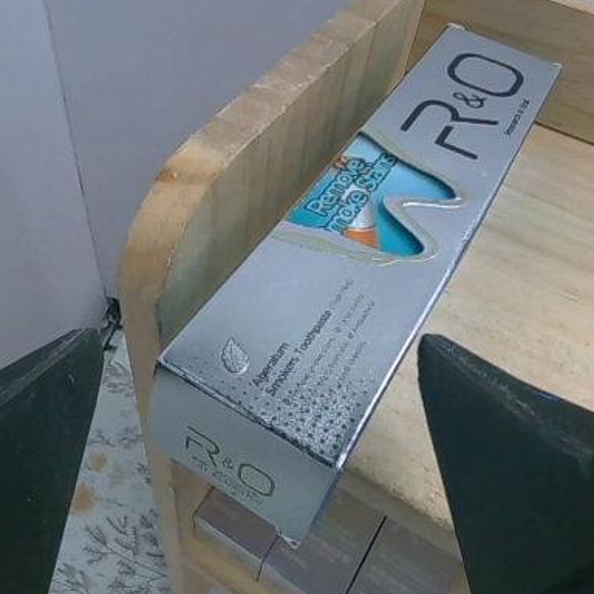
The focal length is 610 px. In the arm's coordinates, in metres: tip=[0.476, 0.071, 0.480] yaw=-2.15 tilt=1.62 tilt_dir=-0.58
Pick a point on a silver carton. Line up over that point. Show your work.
Silver carton: at (269, 384)
Where the gripper would land: (257, 346)
Error right in the picture ≈ 0.002 m
Error up in the picture ≈ -0.016 m
Picture right, in the arm's axes = (cos(yaw), sin(yaw)) = (cos(-2.15), sin(-2.15)) = (-0.547, -0.837)
Picture up, in the arm's axes = (-sin(yaw), cos(yaw)) = (0.837, -0.547)
Move = error right × picture right + error up × picture up = 0.002 × (-0.547, -0.837) + (-0.016) × (0.837, -0.547) = (-0.014, 0.007) m
Goal = tip + move = (0.476, 0.071) + (-0.014, 0.007) = (0.462, 0.078) m
Distance to move = √((-0.014)² + 0.007²) = 0.016 m
Lined up to begin with (within 0.02 m)? 0.016 < 0.02, so yes
